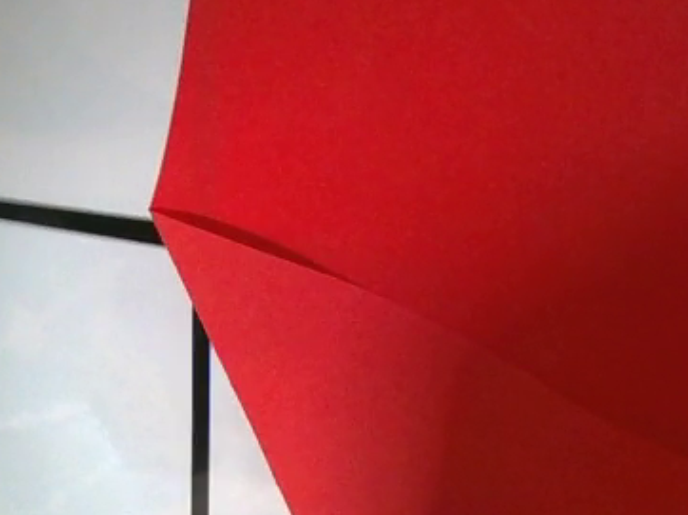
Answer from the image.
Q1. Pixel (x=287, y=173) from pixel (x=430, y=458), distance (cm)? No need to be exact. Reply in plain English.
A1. From pixel (x=287, y=173) to pixel (x=430, y=458) it is 4 cm.

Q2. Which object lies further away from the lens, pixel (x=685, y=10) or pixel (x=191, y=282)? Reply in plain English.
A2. Of pixel (x=685, y=10) and pixel (x=191, y=282), the more remote from the camera is pixel (x=191, y=282).

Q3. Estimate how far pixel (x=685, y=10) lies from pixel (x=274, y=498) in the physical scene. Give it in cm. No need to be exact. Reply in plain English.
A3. The segment joining pixel (x=274, y=498) and pixel (x=685, y=10) has a length of 8 cm.

